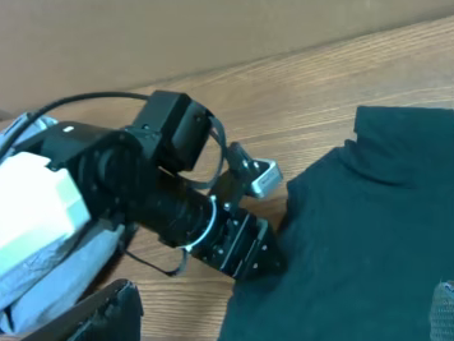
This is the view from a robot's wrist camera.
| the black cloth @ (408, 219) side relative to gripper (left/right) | Right |
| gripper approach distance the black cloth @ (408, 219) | 34.0 cm |
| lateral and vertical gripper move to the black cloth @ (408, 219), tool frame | Right by 14.4 cm, down by 20.4 cm |
